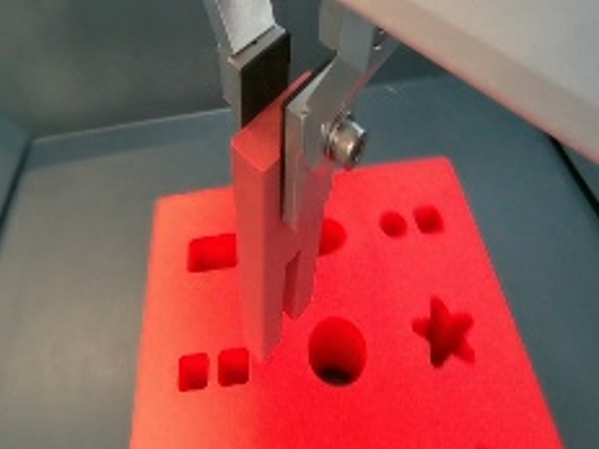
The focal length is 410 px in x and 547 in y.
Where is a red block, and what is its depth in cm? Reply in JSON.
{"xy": [400, 439], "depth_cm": 21.4}
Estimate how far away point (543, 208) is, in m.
0.34
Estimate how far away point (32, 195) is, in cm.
40.6
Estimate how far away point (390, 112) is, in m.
0.42
